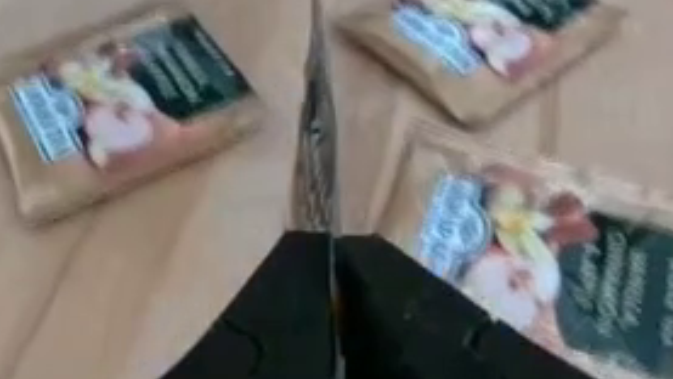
The z-distance from the camera to the spot at (365, 212) is 21.6 centimetres.
By my estimate, the spot at (285, 149) is 22.8 centimetres from the camera.
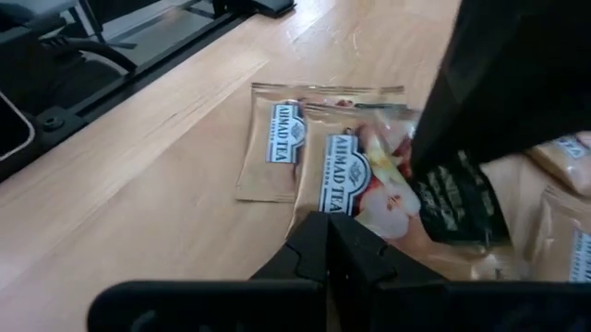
The z-distance from the camera to the spot at (383, 276) is 6.0 centimetres.
By my estimate, the spot at (361, 249) is 7.2 centimetres from the camera.
